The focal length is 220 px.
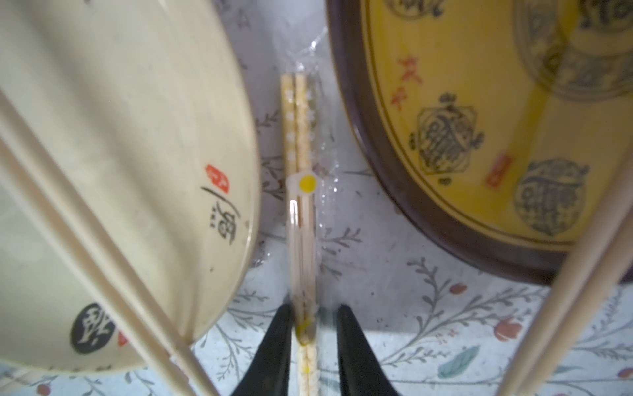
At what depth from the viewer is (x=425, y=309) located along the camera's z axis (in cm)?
9.4

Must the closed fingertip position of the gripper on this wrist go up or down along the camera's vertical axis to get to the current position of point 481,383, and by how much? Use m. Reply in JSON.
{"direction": "down", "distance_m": 0.035}

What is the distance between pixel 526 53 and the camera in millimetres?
62

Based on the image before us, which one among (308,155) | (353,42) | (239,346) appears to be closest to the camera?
(353,42)

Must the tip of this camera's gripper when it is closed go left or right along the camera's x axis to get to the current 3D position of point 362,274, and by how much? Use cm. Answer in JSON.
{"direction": "right", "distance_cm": 1.9}

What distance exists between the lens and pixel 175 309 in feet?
0.27

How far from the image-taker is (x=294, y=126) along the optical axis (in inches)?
2.76

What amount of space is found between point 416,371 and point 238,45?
0.15m

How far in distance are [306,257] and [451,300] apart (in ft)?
0.21

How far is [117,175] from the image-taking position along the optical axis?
0.247 ft

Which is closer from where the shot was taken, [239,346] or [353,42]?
[353,42]

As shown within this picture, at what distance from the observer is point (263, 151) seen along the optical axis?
0.246 ft

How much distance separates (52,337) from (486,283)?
17.4 centimetres

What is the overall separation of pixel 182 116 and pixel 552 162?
0.383 ft

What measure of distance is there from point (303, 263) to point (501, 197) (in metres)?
0.07

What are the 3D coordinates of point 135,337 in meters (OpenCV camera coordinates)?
(-0.057, 0.043, 0.071)

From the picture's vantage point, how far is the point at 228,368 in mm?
108

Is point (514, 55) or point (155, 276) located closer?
point (514, 55)

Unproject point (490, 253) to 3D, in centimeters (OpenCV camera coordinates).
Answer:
(5.4, 1.7, 6.7)

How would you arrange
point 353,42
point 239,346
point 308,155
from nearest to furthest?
point 353,42
point 308,155
point 239,346

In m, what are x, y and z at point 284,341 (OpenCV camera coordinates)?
(-0.010, 0.047, 0.076)

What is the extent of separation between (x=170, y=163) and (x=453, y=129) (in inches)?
3.56

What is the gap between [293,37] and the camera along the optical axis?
65 mm

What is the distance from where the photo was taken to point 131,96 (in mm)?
67

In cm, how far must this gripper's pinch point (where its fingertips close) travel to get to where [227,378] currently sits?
5.8

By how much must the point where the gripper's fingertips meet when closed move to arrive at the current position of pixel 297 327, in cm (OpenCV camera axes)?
(-0.8, 0.3, 0.0)

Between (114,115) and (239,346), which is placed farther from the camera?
(239,346)
